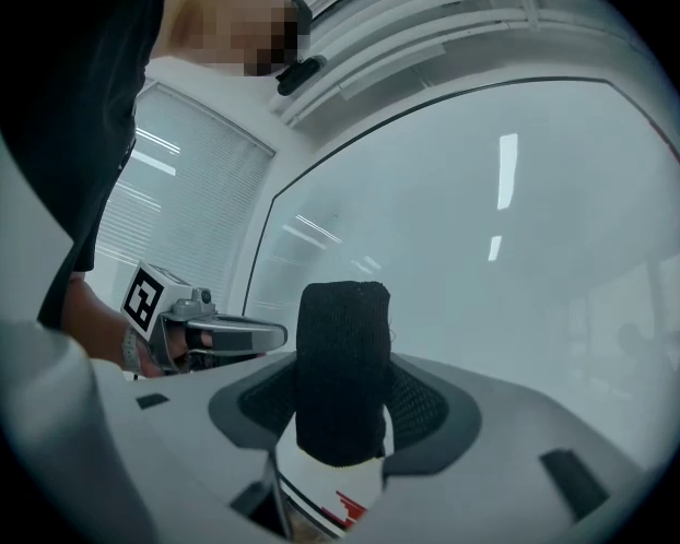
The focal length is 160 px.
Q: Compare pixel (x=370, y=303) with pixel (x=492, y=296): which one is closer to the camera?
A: pixel (x=370, y=303)
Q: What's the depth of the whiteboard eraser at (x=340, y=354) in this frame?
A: ~3.5in
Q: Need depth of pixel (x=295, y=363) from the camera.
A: ~3.5in
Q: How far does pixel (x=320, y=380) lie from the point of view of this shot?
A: ~3.4in
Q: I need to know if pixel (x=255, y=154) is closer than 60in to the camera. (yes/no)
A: yes
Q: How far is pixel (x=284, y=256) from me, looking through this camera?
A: ~17.6in
